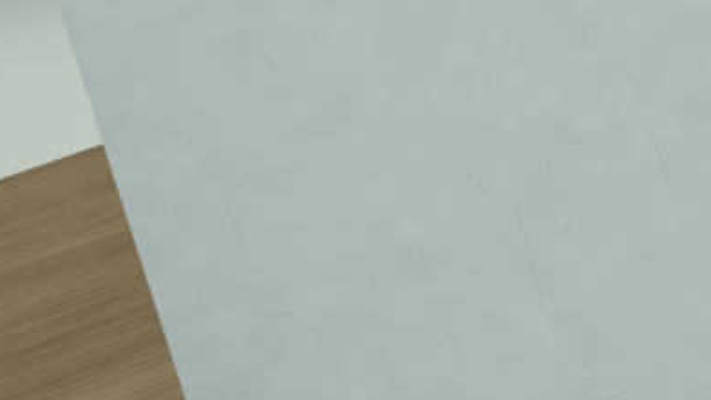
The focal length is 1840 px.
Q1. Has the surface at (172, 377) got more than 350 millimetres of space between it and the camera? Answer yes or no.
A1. yes

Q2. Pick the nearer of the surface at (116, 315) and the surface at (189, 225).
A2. the surface at (189, 225)

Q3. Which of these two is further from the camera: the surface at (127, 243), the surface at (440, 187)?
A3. the surface at (127, 243)

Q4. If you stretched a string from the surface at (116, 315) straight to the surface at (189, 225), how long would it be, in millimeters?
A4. 299 millimetres

